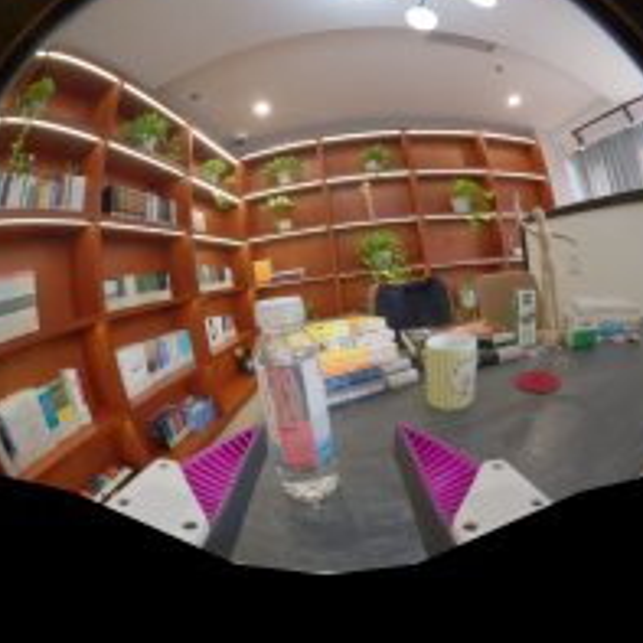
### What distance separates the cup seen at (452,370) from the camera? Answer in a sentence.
From the viewpoint of this photo, the cup seen at (452,370) is 35 cm away.

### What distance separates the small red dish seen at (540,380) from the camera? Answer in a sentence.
From the viewpoint of this photo, the small red dish seen at (540,380) is 37 cm away.

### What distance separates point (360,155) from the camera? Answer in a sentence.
From the viewpoint of this photo, point (360,155) is 235 cm away.

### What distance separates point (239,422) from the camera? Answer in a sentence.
From the viewpoint of this photo, point (239,422) is 204 cm away.

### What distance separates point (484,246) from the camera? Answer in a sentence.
From the viewpoint of this photo, point (484,246) is 232 cm away.

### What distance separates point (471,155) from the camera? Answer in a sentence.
From the viewpoint of this photo, point (471,155) is 218 cm away.

